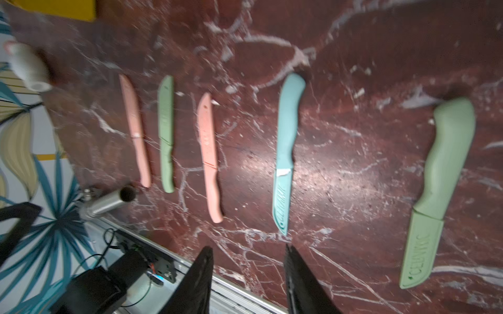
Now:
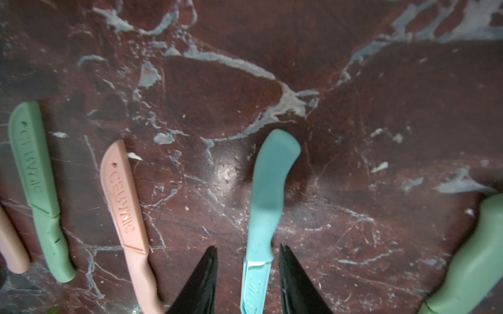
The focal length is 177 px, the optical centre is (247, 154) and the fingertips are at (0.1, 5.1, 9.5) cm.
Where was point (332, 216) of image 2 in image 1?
[332, 134]
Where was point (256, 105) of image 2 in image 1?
[281, 61]
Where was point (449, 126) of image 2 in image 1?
[400, 59]
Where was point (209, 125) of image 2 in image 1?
[255, 77]
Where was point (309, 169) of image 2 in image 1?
[314, 99]
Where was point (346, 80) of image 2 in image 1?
[331, 40]
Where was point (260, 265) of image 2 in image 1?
[285, 174]
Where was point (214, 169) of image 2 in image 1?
[258, 106]
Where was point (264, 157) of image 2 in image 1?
[284, 93]
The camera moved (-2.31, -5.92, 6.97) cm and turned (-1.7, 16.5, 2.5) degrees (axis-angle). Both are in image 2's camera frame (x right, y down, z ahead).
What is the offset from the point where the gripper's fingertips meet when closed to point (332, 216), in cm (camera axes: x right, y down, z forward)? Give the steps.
In image 1: (332, 134)
Lens distortion: small
Without the rotation = (332, 134) rotated by (1.7, -16.5, -2.5) degrees = (275, 128)
Parallax in y = 128 - 216 = -88 px
Pixels from centre = 128 - 154 = -26 px
Depth = (focal length · move down - pixels from centre · move ahead) / parallax = (177 · (-5.92) - (-26) · 6.97) / (-88) = (-1047.84 - (-181.22)) / (-88) = -866.62 / (-88) = 9.8 cm
Right of the camera ≈ 4.8 cm
Down from the camera ≈ 3.3 cm
Offset = (right, down, depth) - fingertips = (4.8, 3.3, 9.8) - (0.1, 5.1, 9.5) = (4.7, -1.8, 0.3) cm
Between the fingers? maybe
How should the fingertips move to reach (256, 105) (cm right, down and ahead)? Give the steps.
In image 1: (281, 61)
Lens distortion: small, but non-square pixels can throw off triangulation
Estimated depth ≈ 8.7 cm
Right of the camera = (x - centre x) · depth / focal length = (256 - 247) · 8.7 / 177 = 0.4 cm
Down from the camera = (y - centre y) · depth / focal length = (105 - 154) · 8.7 / 177 = -2.4 cm
Offset = (right, down, depth) - fingertips = (0.4, -2.4, 8.7) - (0.1, 5.1, 9.5) = (0.3, -7.5, -0.8) cm
Between the fingers? no
